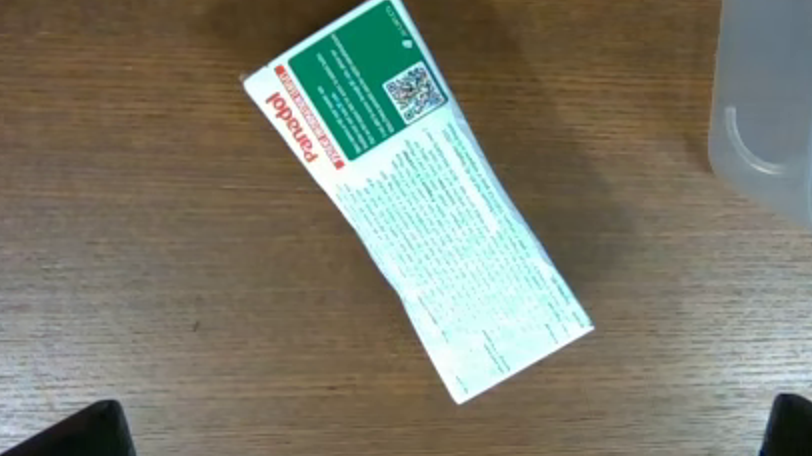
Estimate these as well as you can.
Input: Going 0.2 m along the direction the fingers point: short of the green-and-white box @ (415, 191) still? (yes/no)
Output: No.
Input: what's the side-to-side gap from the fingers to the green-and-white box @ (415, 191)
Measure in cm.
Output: Left: 1.1 cm.
